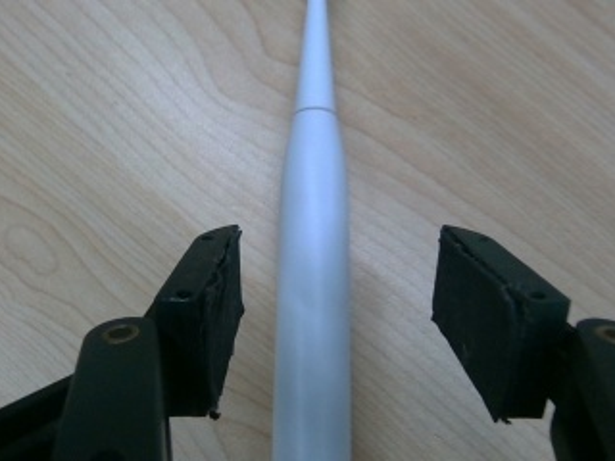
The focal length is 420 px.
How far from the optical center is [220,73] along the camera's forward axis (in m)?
0.169

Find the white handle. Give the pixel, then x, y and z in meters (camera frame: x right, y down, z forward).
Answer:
(310, 317), at (0.001, 0.027, 0.131)

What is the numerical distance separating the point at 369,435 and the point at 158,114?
14.5cm

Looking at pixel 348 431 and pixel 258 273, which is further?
pixel 258 273

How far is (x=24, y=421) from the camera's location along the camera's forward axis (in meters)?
0.062

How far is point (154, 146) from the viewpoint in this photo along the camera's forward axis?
163 mm

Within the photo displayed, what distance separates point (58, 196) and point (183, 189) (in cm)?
4.8

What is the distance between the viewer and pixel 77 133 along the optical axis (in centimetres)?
16.4

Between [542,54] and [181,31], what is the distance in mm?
150

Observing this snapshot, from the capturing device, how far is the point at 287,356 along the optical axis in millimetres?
131

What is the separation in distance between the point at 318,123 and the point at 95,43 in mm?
104

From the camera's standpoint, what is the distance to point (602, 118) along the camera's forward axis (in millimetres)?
168

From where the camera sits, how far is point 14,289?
153mm

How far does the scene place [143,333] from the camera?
0.067m

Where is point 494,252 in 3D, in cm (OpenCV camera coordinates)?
(3.8, 0.5, 8.6)

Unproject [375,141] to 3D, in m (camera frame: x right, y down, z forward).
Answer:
(0.027, -0.035, 0.165)

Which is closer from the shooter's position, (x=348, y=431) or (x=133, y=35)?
(x=348, y=431)

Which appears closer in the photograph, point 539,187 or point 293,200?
point 293,200
